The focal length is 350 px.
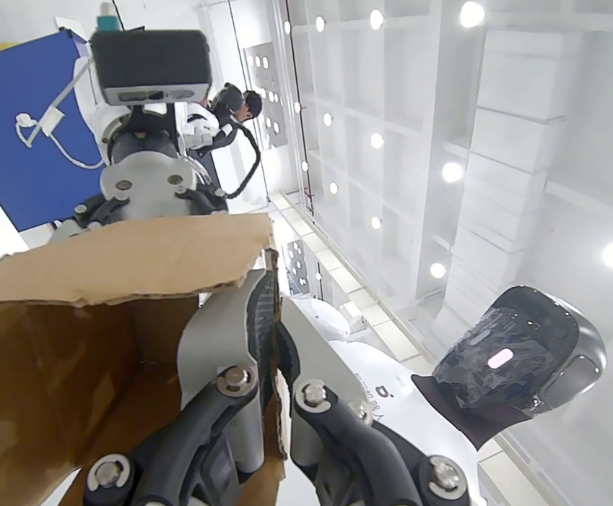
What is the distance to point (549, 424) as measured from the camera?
4096 mm

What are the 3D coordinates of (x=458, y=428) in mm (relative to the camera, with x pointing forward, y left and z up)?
(506, -231, -263)

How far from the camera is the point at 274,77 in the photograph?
7.684 metres

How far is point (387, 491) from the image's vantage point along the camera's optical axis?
0.060m

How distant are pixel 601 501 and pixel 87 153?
227.12 inches

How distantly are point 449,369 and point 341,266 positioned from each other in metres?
7.125

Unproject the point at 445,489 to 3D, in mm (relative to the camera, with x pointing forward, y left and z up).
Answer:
(65, -28, -47)

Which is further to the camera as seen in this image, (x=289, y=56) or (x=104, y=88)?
(x=289, y=56)

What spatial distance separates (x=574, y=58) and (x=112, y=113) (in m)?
4.158

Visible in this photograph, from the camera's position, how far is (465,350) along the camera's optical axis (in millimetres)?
561

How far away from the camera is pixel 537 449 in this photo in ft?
14.135

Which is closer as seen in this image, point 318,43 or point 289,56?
point 318,43

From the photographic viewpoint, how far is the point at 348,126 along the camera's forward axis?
656.8 cm

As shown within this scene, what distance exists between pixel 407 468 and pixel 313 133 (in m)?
8.124

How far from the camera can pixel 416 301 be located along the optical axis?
6.050 m

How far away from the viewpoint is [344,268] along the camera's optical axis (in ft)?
25.104

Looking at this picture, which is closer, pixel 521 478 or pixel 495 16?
pixel 495 16
